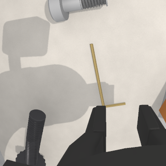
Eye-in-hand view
Input: What distance is the hex key from the robot's fingertips in centimetres?
Output: 6.1 centimeters.
Input: Please state the horizontal and vertical adjustment that aligns the gripper's axis with the bolt located at <73, 3>. [centimetres]
Output: Left 4.0 centimeters and up 8.5 centimeters.
Input: how far till the fingertips are even with the bolt located at <73, 3>
[centimetres]
Output: 3.7 centimeters.
